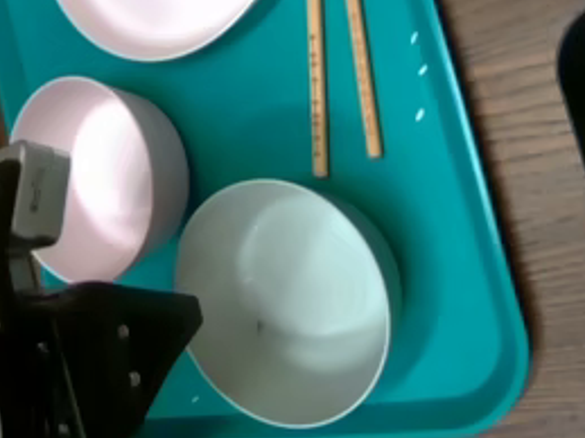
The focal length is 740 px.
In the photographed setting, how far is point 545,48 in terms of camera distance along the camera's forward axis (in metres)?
0.32

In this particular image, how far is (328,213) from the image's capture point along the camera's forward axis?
1.246ft

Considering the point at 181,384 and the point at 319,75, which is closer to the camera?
the point at 319,75

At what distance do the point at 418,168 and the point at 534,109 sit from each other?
0.06 meters

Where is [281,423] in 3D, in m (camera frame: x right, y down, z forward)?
(-0.006, 0.097, 0.362)

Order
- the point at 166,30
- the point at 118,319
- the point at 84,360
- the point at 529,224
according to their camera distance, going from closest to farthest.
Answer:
1. the point at 84,360
2. the point at 118,319
3. the point at 529,224
4. the point at 166,30

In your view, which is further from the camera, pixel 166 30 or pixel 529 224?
pixel 166 30

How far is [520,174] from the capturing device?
336 millimetres

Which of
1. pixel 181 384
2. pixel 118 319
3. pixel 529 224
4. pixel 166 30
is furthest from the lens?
pixel 181 384

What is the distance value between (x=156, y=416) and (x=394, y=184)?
0.729 feet

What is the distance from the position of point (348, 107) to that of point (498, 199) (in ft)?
0.28

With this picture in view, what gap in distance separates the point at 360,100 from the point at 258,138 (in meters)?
0.07

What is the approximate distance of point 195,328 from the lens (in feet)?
1.17

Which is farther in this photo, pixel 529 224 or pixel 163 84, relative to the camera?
pixel 163 84

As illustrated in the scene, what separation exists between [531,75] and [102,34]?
243 mm

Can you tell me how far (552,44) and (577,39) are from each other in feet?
0.04

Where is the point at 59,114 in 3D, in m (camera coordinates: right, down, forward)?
(-0.141, -0.064, 0.433)

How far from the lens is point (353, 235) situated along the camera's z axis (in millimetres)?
378

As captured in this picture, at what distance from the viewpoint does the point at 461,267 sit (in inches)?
13.95

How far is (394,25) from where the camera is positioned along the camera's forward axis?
350 mm

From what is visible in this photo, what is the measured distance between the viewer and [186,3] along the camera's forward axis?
0.40 meters

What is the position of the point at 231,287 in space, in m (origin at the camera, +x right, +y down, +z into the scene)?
(-0.034, 0.037, 0.409)

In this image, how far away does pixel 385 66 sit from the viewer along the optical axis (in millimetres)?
356
